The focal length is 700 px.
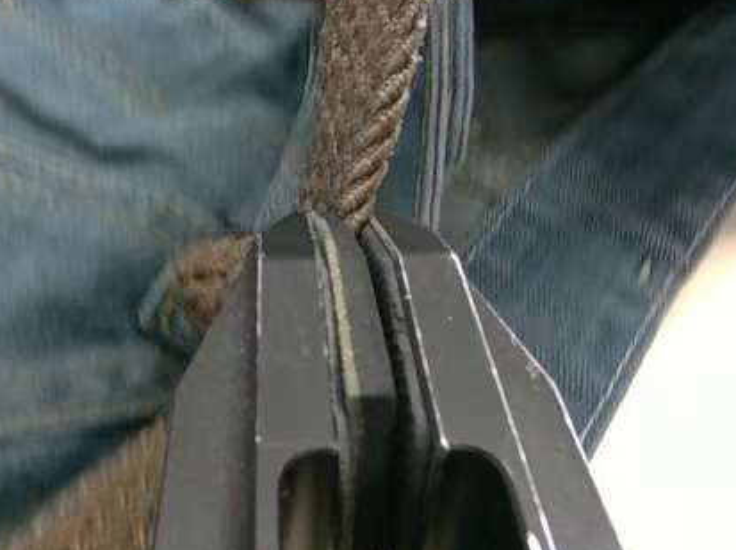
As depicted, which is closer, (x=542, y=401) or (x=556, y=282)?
(x=542, y=401)

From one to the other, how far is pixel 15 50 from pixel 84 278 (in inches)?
3.25

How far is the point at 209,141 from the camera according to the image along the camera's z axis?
156 millimetres

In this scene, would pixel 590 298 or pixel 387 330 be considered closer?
pixel 387 330

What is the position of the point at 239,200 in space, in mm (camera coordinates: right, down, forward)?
(-27, -16, 146)

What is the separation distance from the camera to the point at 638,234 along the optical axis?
164 mm

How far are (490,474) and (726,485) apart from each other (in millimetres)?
105

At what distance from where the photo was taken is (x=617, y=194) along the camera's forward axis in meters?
0.17

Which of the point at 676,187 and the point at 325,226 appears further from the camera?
the point at 676,187

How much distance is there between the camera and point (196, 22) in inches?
7.34

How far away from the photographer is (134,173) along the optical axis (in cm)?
14.6

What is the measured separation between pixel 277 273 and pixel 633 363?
104mm

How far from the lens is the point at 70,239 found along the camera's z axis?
13.1 centimetres

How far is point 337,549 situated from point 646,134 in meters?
0.15

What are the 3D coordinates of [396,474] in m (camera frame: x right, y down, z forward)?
(0.002, 0.018, 0.064)

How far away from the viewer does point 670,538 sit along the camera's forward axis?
0.442ft

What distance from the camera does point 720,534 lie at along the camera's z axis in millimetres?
137
